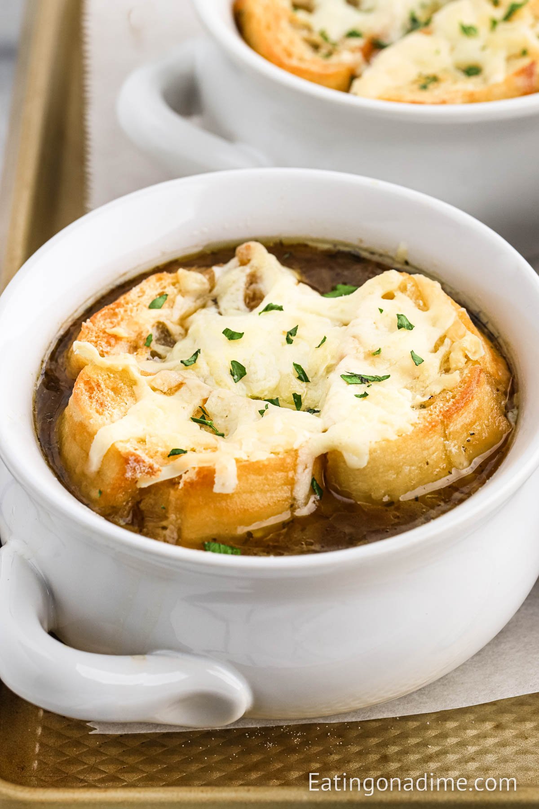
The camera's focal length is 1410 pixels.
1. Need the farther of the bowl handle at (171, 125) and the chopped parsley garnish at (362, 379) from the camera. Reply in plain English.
The bowl handle is the more distant one.
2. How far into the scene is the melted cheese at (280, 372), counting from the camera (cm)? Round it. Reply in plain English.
It's about 31 centimetres away.
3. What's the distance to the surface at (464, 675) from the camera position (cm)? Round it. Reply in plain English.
That's 31 centimetres.
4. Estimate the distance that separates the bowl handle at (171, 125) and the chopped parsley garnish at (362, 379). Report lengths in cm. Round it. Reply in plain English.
Somewhere around 14 centimetres.
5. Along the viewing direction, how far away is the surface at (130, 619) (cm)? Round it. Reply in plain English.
I'd estimate 28 centimetres.
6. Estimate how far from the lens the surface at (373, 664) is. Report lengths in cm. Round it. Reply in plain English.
It's 28 centimetres away.
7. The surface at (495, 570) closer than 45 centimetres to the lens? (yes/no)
Yes.
